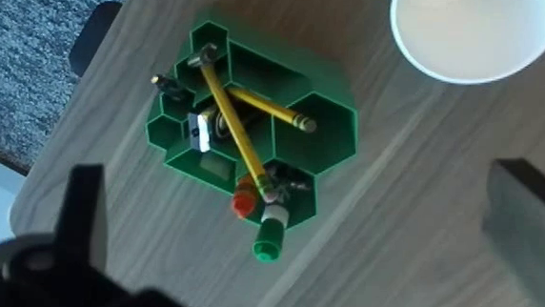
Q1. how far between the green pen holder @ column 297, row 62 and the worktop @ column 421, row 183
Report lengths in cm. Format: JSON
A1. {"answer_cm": 15.6}

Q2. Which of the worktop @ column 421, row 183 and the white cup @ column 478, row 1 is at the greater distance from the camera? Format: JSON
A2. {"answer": "worktop"}

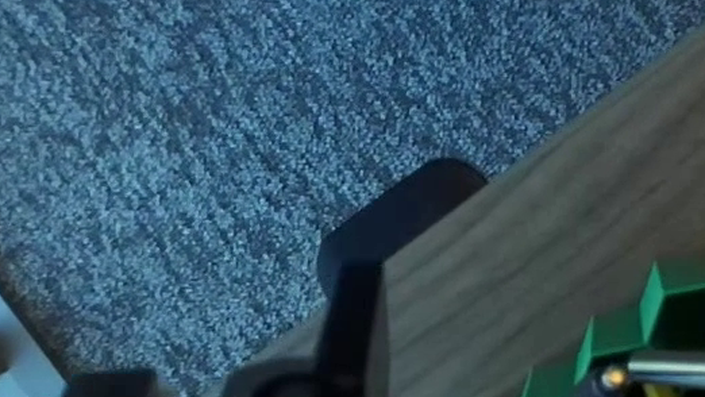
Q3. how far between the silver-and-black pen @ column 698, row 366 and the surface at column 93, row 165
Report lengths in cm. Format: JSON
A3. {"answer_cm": 99.9}

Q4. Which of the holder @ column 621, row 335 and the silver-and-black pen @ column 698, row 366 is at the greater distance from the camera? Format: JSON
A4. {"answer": "holder"}

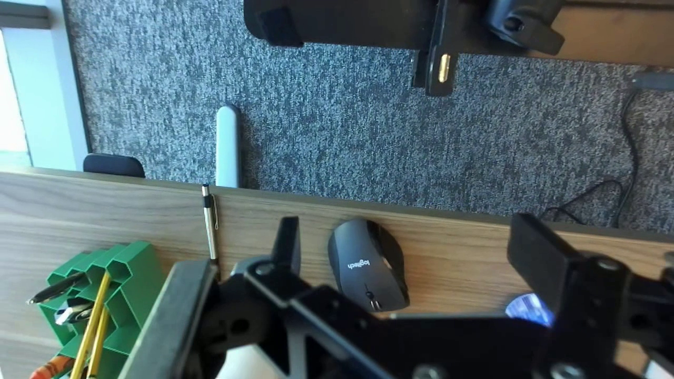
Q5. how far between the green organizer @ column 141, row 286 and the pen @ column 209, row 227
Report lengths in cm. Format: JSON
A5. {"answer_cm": 9.0}

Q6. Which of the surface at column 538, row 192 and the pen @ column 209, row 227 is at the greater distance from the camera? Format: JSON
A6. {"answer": "surface at column 538, row 192"}

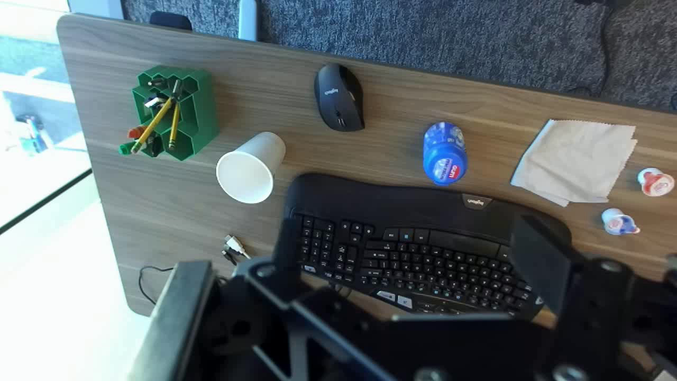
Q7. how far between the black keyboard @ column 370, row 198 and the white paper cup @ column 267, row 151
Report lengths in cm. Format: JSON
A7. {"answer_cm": 18.5}

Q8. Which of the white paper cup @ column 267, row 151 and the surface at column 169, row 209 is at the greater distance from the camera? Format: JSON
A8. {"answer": "surface at column 169, row 209"}

